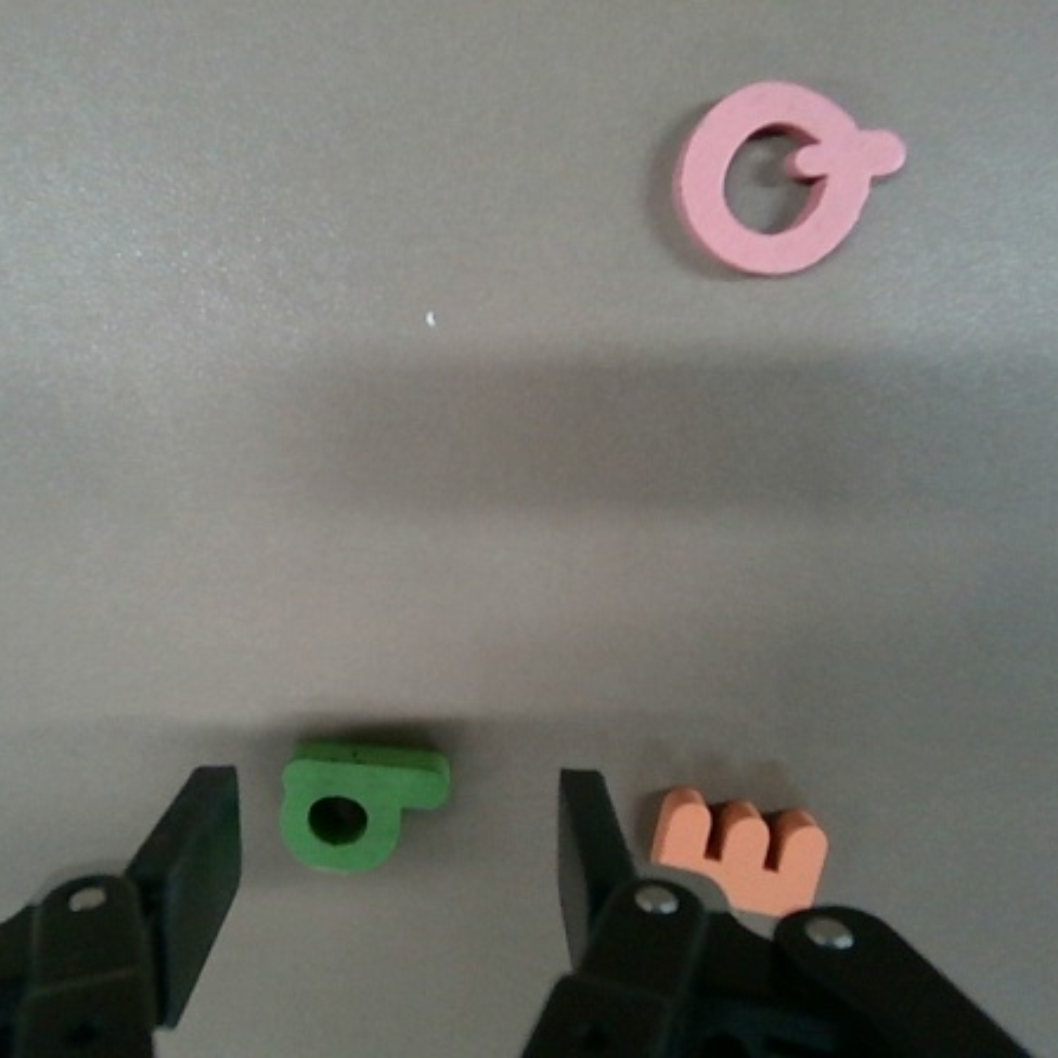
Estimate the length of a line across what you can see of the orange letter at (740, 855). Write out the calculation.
Physical size ≈ 3.4 cm
Edge pixels: (651, 839), (821, 870)
Size in pixels = sqrt((821 - 651)^2 + (870 - 839)^2) = 173 px
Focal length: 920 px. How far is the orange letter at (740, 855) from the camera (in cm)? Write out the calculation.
Depth = focal length * physical size / size in pixels = 920 * 3.4 / 173 = 18.1 cm
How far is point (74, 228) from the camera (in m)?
0.17
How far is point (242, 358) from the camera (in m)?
0.17
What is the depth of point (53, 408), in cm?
17.5
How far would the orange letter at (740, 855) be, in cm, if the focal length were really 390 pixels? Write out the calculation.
Depth = focal length * physical size / size in pixels = 390 * 3.4 / 173 = 7.7 cm
